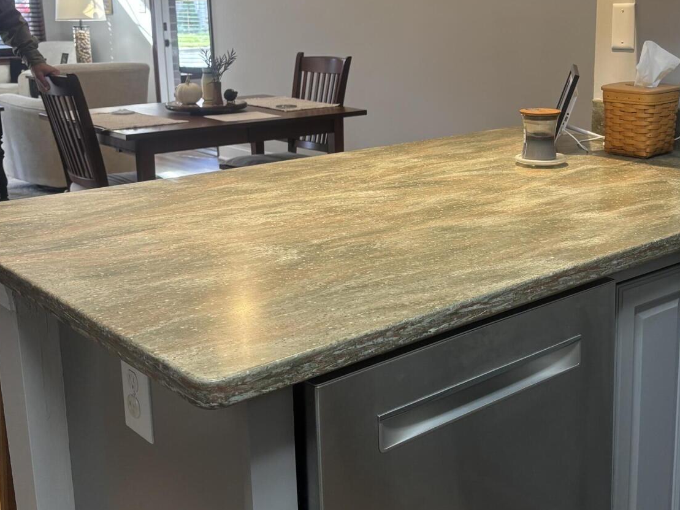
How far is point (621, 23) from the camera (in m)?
2.451
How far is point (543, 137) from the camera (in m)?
2.173
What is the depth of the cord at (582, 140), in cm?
244.9
